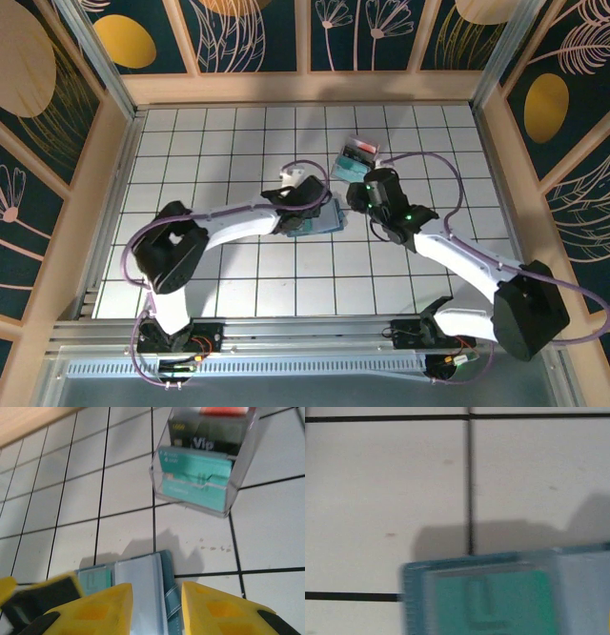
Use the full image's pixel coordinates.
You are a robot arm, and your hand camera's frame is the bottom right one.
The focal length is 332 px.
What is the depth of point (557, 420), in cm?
18.7
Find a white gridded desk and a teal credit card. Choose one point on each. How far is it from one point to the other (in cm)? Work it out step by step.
White gridded desk: at (384, 478), depth ~ 18.3 cm
Teal credit card: at (496, 628), depth ~ 15.4 cm
Gap across the image ~ 9.1 cm
Depth gap = 18.3 - 15.4 = 2.9 cm
Distance = sqrt(gap across the image**2 + depth gap**2) = sqrt(9.1**2 + 2.9**2) = 9.6 cm
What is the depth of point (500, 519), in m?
0.172
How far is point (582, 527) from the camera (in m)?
0.169
